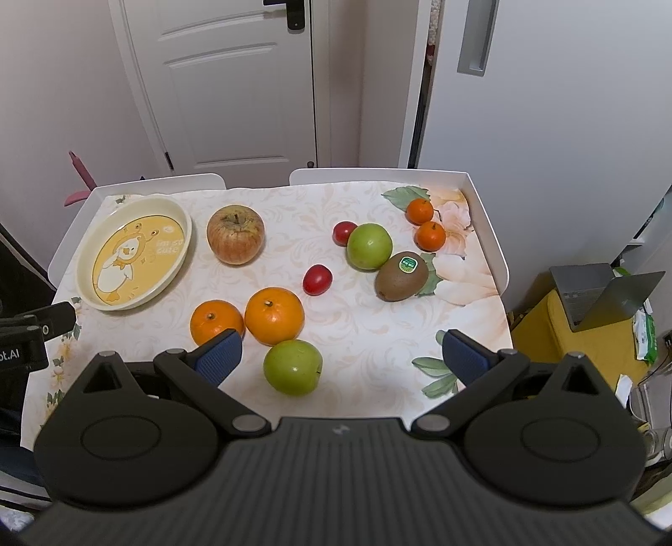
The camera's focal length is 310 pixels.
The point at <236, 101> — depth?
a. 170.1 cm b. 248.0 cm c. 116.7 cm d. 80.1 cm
c.
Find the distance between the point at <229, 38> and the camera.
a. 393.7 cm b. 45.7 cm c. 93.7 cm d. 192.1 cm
c.
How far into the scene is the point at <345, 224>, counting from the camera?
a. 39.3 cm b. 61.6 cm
a.
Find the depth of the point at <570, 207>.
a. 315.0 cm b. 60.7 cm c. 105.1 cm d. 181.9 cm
b.
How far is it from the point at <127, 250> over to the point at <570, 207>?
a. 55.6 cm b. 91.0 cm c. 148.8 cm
b.
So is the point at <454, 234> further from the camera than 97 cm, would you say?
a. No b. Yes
a.
